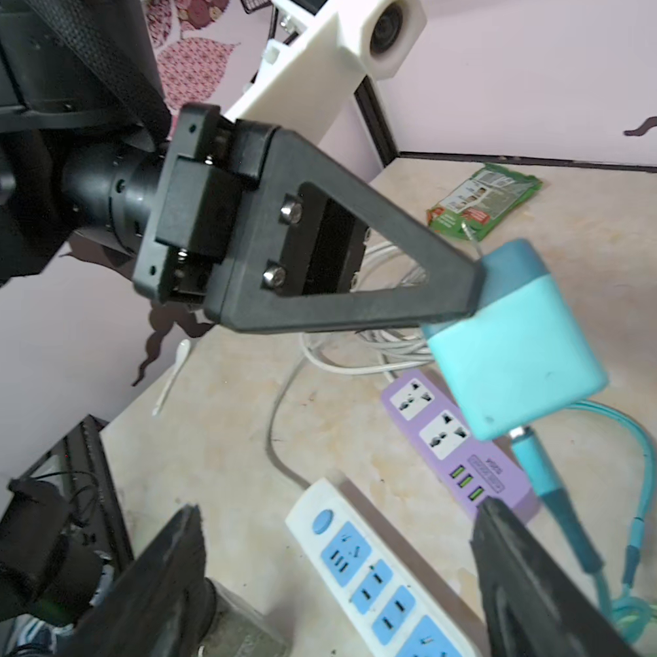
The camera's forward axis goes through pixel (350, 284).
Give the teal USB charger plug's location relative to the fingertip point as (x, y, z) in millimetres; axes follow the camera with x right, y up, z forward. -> (51, 28, 30)
